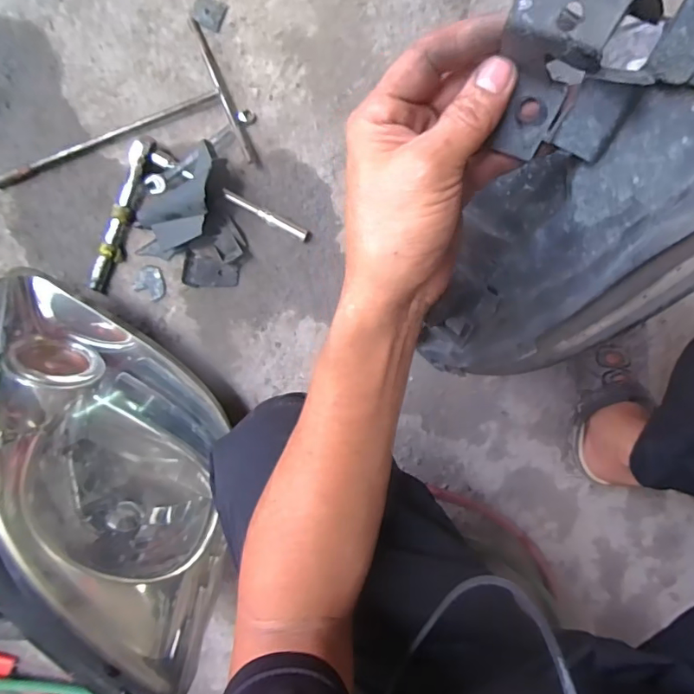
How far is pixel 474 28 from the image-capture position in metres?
0.218

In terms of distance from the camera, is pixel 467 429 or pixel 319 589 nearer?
pixel 319 589

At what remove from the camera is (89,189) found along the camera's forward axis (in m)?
0.604

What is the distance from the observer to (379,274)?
23.8 centimetres

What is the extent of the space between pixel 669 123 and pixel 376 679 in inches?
16.35

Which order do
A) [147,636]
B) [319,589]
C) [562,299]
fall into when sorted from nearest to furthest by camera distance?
[562,299], [319,589], [147,636]

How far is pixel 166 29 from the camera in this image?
23.27 inches

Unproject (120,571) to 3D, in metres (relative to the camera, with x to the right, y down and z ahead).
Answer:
(-0.248, 0.247, 0.536)

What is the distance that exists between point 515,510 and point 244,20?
2.365ft

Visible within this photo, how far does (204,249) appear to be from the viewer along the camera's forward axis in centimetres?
60.5

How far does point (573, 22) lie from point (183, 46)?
54.4 centimetres

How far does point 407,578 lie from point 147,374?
377 mm

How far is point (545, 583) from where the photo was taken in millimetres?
676

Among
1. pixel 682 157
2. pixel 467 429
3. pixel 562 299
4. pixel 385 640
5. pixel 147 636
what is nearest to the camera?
pixel 682 157

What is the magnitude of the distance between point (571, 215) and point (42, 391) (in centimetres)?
50.2

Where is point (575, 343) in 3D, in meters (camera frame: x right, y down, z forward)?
(0.149, -0.002, 0.312)

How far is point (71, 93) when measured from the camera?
1.943 ft

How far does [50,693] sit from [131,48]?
0.837 meters

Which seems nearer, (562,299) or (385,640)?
(562,299)

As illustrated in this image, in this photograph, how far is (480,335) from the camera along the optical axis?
333 millimetres

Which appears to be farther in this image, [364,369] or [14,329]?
[14,329]

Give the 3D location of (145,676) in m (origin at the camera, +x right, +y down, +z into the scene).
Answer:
(-0.196, 0.322, 0.474)

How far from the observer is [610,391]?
58.3 cm
